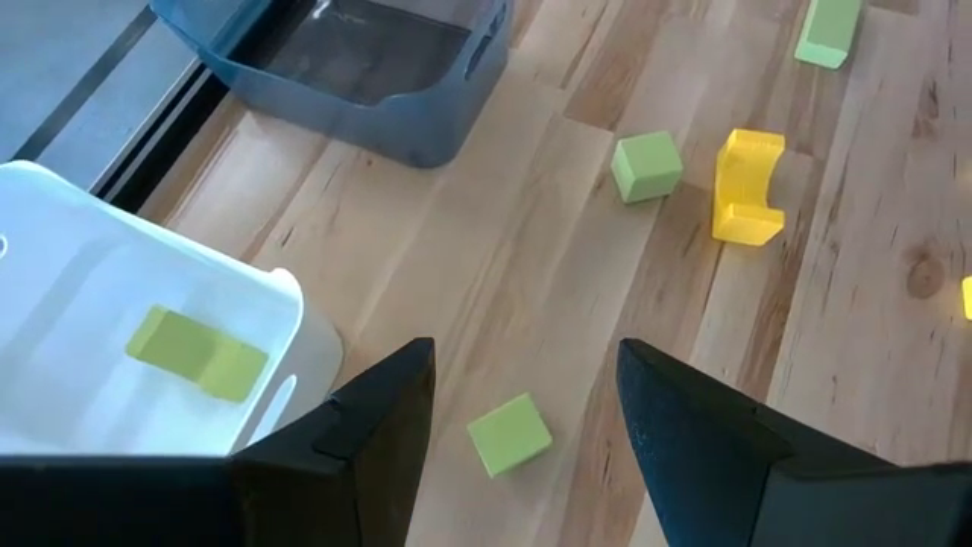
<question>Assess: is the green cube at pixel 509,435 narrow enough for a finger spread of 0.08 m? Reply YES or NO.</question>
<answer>YES</answer>
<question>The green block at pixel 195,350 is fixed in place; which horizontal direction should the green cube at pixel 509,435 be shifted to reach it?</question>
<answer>left</answer>
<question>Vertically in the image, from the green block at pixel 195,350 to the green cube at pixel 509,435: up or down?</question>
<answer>down</answer>
